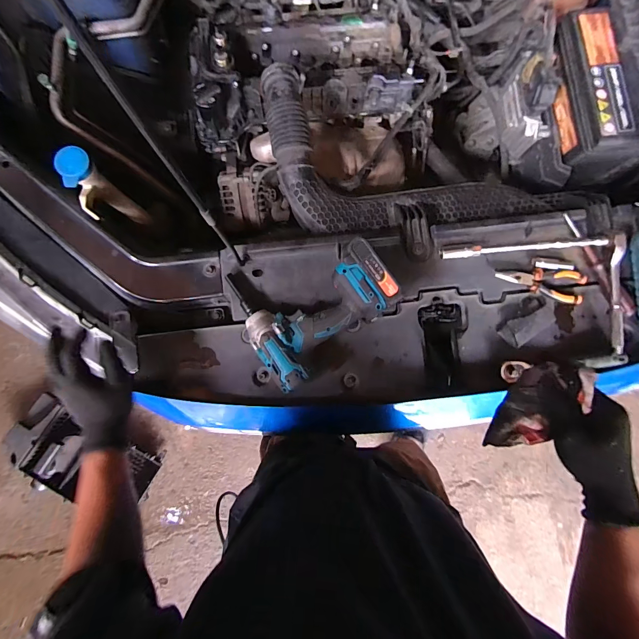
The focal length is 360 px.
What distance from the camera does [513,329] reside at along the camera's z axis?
581mm

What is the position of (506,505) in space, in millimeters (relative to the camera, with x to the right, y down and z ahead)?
(697, 692, 1323)

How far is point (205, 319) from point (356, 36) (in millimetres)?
662

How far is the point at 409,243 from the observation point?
1.908ft

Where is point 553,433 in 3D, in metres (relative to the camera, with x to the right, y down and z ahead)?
(0.251, 0.122, 0.381)

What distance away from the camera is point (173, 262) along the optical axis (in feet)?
1.920

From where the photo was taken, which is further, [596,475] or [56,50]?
[56,50]

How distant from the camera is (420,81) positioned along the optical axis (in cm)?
71.1

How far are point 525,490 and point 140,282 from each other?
1.473 metres

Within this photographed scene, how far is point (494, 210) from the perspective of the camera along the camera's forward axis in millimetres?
628

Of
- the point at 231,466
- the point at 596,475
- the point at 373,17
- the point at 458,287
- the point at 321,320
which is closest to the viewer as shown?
the point at 596,475

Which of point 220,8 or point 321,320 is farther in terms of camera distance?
point 220,8

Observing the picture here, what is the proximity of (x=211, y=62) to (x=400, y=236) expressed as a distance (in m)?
0.512

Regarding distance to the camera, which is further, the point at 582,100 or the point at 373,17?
the point at 373,17

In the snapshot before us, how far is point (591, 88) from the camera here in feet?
1.981

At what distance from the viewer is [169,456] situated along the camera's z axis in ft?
4.233

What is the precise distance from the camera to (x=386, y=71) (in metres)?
0.710

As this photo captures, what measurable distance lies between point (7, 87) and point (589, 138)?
38.80 inches

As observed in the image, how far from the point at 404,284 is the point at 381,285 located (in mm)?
96

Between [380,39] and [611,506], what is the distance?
2.890 ft

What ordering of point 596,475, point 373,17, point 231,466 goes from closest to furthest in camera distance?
point 596,475
point 373,17
point 231,466

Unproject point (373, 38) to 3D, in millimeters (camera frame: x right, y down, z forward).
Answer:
(112, -588, 744)

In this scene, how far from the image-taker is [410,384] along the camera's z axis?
58.8cm
